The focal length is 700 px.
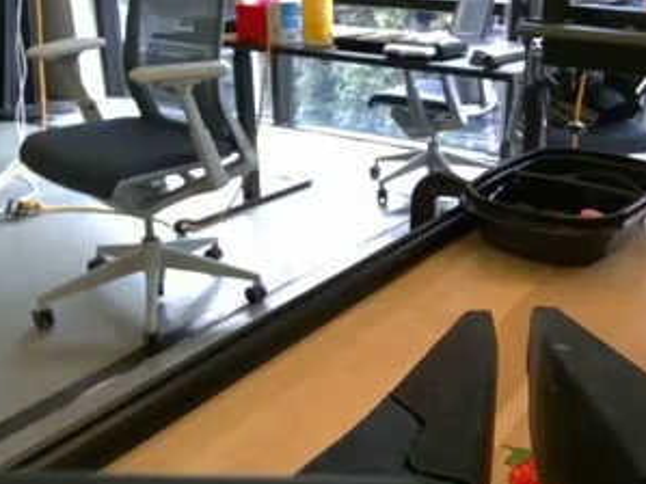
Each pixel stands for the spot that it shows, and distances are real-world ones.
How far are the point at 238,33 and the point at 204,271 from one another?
0.819 meters

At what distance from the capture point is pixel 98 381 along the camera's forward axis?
186.5 cm

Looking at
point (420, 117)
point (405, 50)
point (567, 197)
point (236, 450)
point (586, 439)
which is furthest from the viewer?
point (420, 117)

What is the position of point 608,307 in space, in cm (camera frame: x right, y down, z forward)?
(20.6, 4.8, 48.2)

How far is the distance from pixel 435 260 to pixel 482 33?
2.165 m

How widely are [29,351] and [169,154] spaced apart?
646 mm

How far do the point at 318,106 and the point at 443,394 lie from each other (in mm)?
3572

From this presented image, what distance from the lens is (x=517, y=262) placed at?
563 mm

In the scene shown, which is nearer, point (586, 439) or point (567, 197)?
point (586, 439)

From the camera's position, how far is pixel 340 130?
3554mm

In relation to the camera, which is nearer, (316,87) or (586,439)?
(586,439)

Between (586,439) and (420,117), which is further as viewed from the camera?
(420,117)

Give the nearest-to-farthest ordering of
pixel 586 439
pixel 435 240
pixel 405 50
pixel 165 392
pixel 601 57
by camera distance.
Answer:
pixel 586 439 → pixel 165 392 → pixel 435 240 → pixel 601 57 → pixel 405 50

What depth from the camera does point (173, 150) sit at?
1.945 m

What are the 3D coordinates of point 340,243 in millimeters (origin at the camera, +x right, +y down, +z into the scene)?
(73, 3, 2596)

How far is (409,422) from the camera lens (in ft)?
0.224

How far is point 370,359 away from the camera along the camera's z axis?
0.437m

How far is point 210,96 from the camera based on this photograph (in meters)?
1.990

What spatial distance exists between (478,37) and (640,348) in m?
2.225

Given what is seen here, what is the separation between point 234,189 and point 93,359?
3.746ft

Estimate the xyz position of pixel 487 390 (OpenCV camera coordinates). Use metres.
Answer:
(0.018, 0.016, 0.076)

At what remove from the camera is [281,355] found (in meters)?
0.451

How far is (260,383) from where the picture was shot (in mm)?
423
